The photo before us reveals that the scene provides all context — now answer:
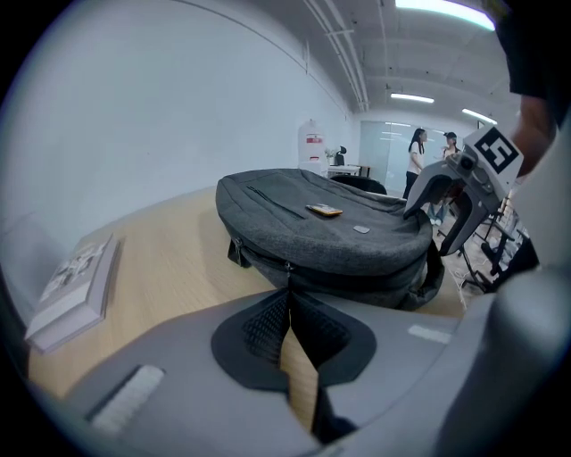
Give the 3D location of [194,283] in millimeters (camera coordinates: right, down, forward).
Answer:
(-109, 68, 136)

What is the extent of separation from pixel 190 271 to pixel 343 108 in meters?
3.701

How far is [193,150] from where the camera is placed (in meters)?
0.588

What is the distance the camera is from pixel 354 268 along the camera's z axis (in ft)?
0.320

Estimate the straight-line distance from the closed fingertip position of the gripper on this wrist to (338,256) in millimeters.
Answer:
45

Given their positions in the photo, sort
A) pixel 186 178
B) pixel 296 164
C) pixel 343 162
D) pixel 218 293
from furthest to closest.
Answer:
pixel 343 162 > pixel 296 164 > pixel 186 178 > pixel 218 293

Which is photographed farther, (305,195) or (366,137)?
(366,137)

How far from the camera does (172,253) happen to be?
0.599ft

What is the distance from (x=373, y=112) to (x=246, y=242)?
5056 mm

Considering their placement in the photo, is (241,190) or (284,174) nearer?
(241,190)

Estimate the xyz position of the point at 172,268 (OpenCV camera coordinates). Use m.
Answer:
(-0.162, 0.059, 0.153)

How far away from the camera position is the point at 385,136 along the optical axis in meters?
2.986

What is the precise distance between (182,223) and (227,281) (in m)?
0.246

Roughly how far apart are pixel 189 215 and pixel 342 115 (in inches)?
135.60

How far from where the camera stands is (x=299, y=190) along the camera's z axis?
30.3cm

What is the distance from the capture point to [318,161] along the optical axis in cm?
138.2

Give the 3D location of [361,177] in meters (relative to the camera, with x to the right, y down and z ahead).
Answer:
(0.456, -0.300, 0.738)

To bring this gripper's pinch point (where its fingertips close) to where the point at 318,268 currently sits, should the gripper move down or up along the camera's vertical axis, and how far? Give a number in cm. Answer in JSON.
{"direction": "up", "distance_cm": 2.0}

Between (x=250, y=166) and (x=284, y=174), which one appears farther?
(x=250, y=166)

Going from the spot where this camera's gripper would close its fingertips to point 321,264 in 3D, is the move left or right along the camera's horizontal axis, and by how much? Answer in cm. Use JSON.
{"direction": "right", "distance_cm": 1.9}

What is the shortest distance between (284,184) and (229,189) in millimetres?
129

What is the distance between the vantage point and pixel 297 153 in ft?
4.540

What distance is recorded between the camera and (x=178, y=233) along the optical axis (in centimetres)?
24.1

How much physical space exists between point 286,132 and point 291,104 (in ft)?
1.063

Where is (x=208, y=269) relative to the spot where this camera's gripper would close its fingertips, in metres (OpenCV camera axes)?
(-0.111, 0.003, 0.048)

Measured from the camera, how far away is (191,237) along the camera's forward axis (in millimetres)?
226

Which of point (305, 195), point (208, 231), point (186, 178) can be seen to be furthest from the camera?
point (186, 178)
